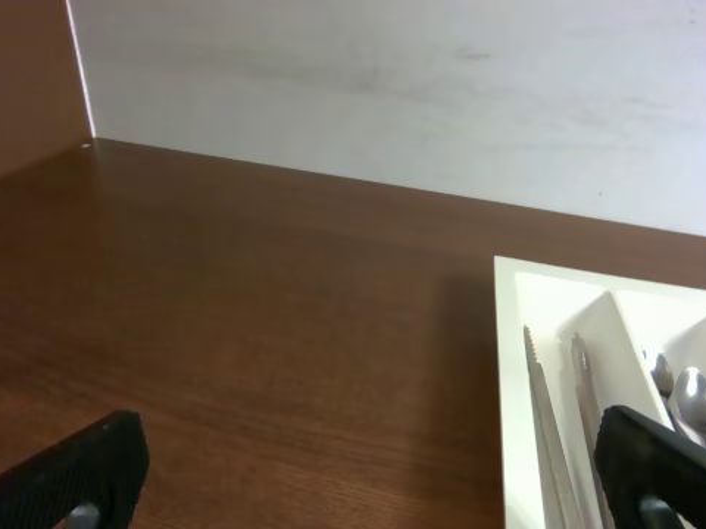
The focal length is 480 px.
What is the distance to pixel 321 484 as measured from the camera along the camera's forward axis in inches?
10.59

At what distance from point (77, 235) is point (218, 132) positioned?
0.827ft

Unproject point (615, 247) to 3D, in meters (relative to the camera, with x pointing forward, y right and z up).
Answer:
(0.524, 0.297, 0.019)

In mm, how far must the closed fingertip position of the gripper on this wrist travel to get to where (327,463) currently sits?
203

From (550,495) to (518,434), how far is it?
6.0 cm

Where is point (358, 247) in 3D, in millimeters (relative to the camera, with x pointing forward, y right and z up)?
(491, 6, 17)

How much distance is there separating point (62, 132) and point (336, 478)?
2.031 feet

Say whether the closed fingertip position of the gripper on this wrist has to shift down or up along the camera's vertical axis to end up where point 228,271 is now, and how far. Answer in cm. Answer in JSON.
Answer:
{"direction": "up", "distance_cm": 2.8}

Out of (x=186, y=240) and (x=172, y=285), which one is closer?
(x=172, y=285)

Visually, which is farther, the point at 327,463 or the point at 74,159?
the point at 74,159

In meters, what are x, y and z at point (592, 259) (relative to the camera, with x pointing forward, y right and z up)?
(0.498, 0.256, 0.005)

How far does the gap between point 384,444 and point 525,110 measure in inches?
16.77

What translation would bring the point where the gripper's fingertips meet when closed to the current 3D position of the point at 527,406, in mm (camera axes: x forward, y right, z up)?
(163, 93, -44)

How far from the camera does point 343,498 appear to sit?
26.2 cm

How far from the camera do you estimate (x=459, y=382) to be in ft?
1.11

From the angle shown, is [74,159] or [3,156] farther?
[74,159]

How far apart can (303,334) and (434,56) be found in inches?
14.29

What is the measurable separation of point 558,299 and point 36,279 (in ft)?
1.43

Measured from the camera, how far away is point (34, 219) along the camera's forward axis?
1.646 feet

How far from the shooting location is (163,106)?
0.66m

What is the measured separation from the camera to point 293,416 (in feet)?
1.01

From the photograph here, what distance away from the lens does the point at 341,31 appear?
0.56m

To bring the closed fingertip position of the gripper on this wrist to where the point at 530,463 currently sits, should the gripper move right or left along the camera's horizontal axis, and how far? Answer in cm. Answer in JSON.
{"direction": "right", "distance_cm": 8.2}

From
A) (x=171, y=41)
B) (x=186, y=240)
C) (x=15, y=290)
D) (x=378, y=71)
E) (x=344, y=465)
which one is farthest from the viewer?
(x=171, y=41)

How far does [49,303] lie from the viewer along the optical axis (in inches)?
15.32

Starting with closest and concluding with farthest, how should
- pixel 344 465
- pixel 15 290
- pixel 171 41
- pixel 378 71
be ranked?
1. pixel 344 465
2. pixel 15 290
3. pixel 378 71
4. pixel 171 41

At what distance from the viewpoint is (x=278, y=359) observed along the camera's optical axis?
35.1 centimetres
